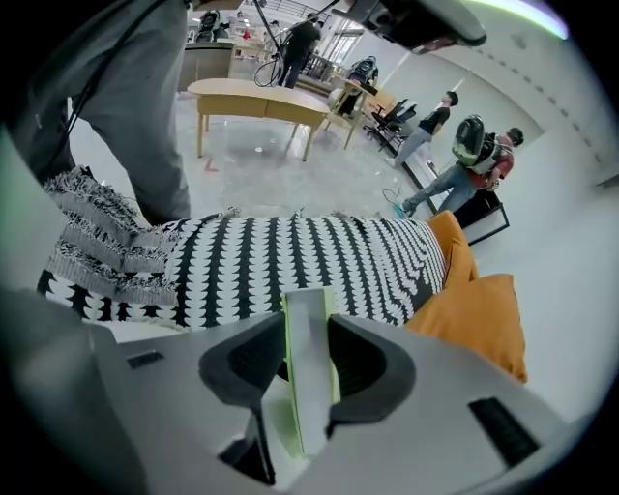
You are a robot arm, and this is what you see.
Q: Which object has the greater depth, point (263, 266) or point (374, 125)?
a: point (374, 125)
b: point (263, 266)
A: a
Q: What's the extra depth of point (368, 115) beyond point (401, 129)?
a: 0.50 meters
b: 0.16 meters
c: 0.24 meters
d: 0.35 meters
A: a
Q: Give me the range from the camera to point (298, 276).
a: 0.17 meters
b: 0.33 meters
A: b
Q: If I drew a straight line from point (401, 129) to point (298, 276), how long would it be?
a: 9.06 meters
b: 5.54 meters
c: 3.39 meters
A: c
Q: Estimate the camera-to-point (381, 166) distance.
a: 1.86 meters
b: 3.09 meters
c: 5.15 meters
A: a
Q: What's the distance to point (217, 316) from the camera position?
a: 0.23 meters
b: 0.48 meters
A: a
